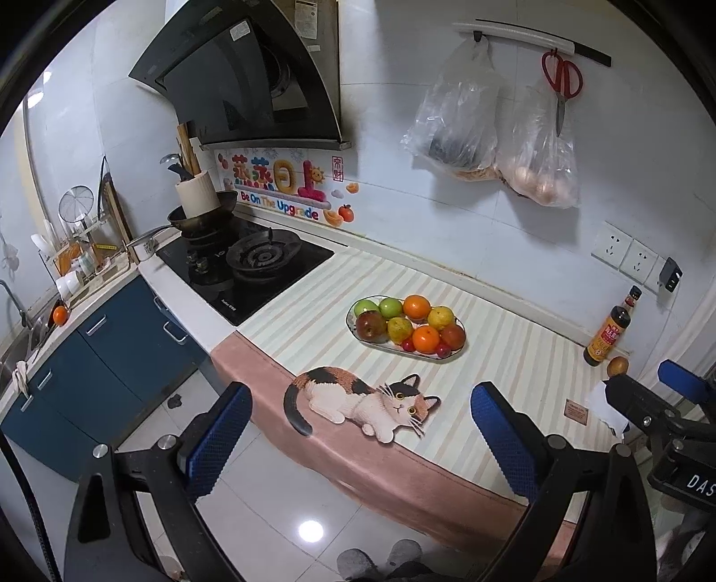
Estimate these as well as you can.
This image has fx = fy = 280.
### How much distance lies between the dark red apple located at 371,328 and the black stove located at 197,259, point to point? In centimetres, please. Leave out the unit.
65.7

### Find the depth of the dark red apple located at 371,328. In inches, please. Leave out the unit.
21.8

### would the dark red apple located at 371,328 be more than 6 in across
No.

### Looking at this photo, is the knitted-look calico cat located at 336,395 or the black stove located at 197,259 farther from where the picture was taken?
black stove

